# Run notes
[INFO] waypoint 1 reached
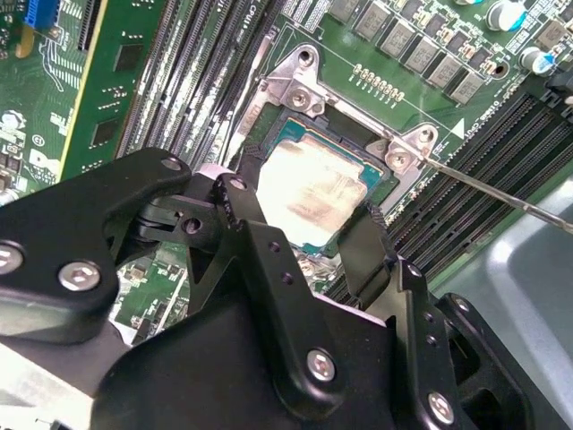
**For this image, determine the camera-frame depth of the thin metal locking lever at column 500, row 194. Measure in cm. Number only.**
14.7

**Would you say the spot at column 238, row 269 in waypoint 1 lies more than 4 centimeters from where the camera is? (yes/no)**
Yes

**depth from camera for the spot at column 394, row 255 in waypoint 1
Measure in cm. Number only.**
12.2

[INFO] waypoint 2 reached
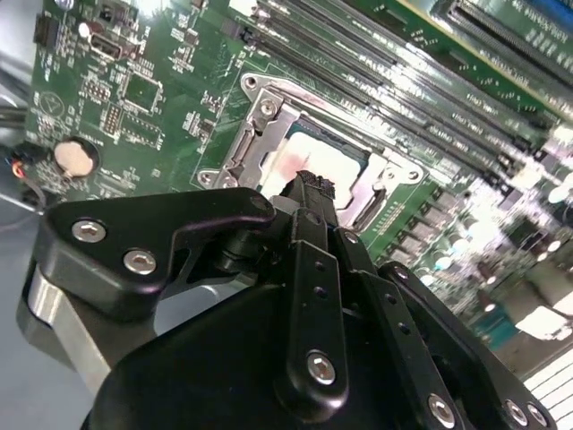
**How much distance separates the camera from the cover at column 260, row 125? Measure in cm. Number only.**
17.3

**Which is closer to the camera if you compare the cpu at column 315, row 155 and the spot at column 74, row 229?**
spot at column 74, row 229

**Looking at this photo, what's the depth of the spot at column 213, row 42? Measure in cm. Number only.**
15.9

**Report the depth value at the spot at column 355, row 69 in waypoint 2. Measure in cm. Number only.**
15.9

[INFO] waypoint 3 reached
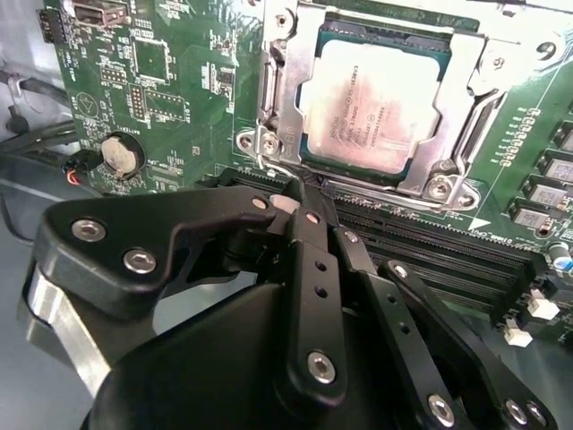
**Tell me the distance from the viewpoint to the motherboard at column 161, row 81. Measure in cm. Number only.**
15.2

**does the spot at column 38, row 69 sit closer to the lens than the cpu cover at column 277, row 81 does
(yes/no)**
No

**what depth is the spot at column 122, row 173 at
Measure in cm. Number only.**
18.2

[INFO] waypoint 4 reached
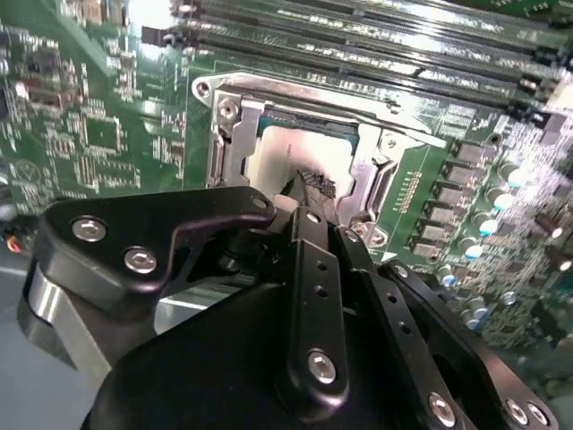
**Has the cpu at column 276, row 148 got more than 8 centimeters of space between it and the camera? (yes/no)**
Yes

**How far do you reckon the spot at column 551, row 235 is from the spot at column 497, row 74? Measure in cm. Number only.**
7.9

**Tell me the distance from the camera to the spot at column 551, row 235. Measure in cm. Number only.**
16.0

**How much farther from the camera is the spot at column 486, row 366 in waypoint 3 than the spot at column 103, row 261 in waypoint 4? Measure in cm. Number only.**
2.1

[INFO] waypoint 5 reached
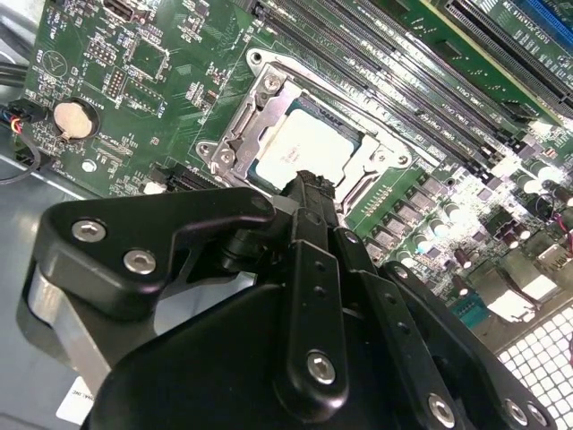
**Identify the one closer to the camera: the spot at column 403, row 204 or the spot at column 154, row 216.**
spot at column 154, row 216

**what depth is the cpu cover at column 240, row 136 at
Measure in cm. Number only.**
18.6

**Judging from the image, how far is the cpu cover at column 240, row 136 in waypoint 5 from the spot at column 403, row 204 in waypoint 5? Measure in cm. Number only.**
9.9

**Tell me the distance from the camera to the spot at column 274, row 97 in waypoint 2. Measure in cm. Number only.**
16.5

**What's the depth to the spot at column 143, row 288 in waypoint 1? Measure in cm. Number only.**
20.1

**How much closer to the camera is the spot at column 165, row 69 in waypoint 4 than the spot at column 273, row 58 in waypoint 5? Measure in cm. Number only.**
2.5

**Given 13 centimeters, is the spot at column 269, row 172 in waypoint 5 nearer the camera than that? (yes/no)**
No

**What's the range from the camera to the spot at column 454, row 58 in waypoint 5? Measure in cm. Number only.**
15.7

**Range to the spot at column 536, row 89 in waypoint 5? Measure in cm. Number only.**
16.7

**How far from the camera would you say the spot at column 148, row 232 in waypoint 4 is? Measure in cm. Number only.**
7.7

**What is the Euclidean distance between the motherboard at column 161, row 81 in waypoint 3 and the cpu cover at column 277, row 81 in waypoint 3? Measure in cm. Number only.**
5.6

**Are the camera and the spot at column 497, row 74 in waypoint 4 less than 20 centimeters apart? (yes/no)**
Yes

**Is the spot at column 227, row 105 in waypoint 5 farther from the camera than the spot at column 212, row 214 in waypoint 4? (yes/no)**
Yes

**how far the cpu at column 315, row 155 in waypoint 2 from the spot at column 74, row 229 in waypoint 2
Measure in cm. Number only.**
12.4

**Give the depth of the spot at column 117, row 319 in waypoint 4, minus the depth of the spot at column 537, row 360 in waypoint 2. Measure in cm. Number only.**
-13.2

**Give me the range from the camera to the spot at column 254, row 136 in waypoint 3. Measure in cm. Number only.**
14.9

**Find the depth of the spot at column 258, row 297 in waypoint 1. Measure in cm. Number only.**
7.4

